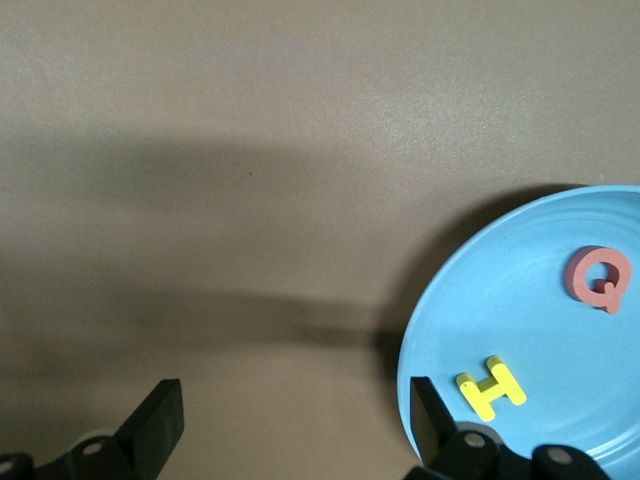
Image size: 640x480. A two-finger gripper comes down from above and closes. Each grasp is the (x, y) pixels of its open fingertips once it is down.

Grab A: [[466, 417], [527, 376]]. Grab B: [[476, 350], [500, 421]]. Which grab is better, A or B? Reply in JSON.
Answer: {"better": "A", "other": "slips"}

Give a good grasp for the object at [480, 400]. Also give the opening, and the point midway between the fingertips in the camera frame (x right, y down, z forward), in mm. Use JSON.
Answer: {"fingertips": [[451, 409], [527, 364]], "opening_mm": 51, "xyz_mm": [97, 85, 224]}

